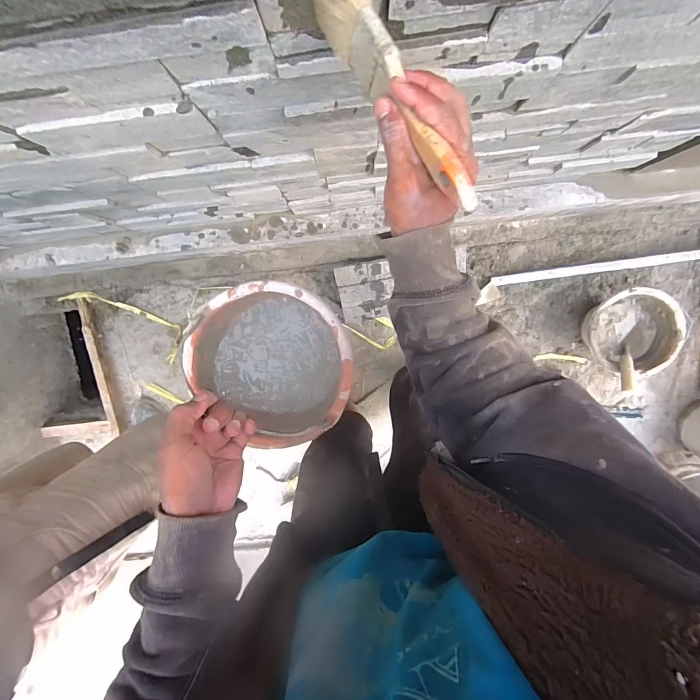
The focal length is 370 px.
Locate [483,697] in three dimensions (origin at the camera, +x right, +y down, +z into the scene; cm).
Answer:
(6.9, 17.9, 19.3)

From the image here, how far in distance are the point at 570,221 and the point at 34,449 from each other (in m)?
1.813

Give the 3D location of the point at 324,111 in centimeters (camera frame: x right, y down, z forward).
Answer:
(-2.9, -27.7, 42.1)

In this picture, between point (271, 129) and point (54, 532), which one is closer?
point (271, 129)

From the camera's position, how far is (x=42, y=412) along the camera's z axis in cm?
123.6

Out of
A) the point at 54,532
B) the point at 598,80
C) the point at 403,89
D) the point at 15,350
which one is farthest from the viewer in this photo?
the point at 15,350

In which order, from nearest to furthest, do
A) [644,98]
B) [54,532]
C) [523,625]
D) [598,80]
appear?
[523,625], [598,80], [644,98], [54,532]

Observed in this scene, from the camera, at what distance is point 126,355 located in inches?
47.57

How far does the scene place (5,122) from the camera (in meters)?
0.384

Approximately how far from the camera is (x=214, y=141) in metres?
0.490

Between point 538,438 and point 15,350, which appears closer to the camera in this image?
point 538,438

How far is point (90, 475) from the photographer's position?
2.157 feet

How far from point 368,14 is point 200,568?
0.437 m

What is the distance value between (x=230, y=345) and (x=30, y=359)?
104.0cm

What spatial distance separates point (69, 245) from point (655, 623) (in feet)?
3.929

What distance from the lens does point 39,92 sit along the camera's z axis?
34.7cm

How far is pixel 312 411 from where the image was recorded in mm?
594

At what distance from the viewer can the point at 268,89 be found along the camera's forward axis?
15.07 inches

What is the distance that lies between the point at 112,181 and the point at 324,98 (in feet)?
1.235

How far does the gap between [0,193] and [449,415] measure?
2.450ft

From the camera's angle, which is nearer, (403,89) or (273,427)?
(403,89)

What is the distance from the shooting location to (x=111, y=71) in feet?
1.069

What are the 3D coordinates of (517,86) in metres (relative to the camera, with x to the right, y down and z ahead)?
(0.188, -0.296, 0.406)
